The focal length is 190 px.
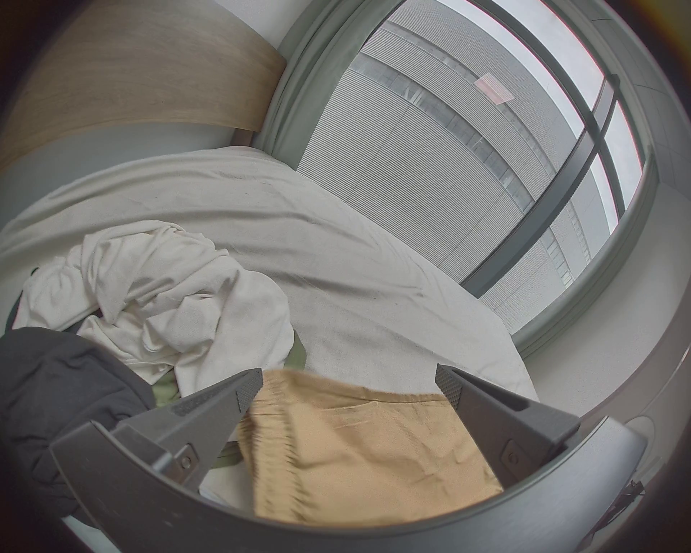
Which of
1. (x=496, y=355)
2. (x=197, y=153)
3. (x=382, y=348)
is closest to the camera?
(x=382, y=348)

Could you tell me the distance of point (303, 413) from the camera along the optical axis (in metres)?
0.170

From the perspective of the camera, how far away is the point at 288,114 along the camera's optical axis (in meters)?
0.673

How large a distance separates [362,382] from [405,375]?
0.094 meters

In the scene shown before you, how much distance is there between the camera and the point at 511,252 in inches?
36.48

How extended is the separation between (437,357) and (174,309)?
453 mm

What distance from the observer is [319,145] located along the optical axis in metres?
0.854

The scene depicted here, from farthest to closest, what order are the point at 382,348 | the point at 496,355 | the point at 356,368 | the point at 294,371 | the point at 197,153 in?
1. the point at 496,355
2. the point at 197,153
3. the point at 382,348
4. the point at 356,368
5. the point at 294,371

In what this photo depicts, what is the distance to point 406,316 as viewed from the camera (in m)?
0.417

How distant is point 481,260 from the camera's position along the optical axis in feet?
3.628

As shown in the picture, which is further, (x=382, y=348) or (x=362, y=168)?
(x=362, y=168)

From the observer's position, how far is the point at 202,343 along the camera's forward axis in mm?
134

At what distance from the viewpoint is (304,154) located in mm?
853

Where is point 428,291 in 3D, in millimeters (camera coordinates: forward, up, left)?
(636, -52, -301)

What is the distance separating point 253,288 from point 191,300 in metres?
0.067

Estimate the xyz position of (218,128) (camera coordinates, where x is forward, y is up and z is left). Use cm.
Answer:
(56.4, 63.2, 53.9)

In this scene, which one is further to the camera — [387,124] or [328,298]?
[387,124]

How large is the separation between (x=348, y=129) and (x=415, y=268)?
76.8 cm

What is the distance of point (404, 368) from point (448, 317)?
37.0 cm

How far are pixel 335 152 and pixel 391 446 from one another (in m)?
1.110

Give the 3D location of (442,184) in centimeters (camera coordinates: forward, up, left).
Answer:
(88.8, 50.5, -53.3)

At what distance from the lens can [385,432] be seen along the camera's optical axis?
19.8 centimetres

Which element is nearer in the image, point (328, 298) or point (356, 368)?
point (356, 368)
